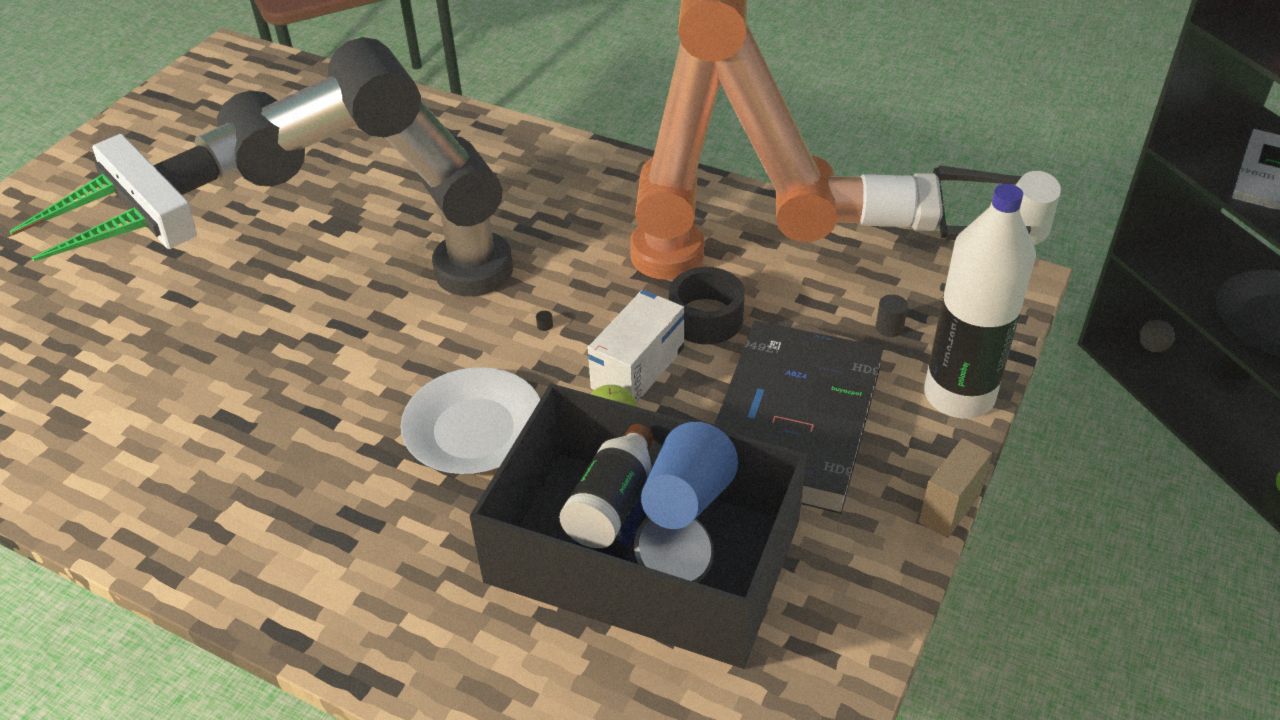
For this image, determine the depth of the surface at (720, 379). 1.5 m
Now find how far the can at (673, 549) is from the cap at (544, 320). 0.4 m
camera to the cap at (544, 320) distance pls 1.6 m
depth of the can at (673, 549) 1.2 m
